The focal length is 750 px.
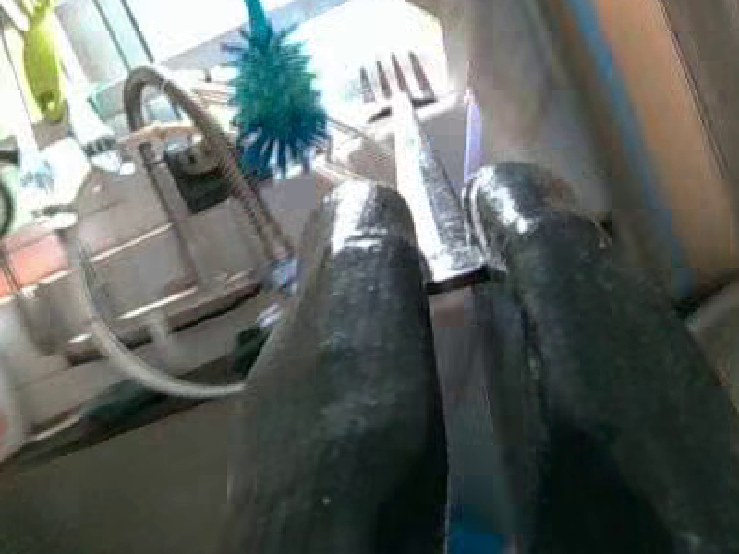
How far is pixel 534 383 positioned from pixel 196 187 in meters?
0.572

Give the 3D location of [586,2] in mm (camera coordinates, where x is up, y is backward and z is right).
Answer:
(123, -322, 97)

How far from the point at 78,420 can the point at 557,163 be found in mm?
453

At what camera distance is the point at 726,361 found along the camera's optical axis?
10.25 inches

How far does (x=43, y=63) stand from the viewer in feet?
1.841

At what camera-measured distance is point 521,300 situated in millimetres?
69

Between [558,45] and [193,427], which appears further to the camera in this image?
[193,427]

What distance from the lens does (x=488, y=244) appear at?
8.7cm

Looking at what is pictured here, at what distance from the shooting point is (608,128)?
339mm

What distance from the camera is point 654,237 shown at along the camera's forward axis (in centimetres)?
34.8

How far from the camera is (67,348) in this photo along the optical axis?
0.616 meters

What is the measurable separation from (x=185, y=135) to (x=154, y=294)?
0.140m

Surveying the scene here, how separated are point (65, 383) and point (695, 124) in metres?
0.566

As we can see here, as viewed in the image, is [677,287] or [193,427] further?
[193,427]

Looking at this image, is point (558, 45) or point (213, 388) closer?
point (558, 45)

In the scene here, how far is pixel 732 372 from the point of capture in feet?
0.841

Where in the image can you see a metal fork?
(411, 176)

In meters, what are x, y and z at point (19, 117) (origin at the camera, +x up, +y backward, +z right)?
(0.127, -0.579, -0.278)
